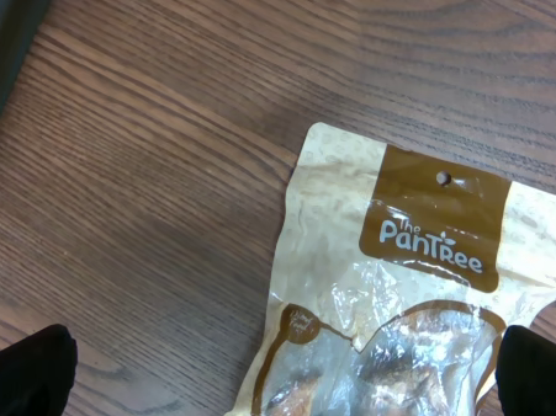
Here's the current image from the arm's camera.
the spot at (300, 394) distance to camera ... 0.215m
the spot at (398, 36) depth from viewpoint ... 0.219m
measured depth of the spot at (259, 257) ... 0.231m
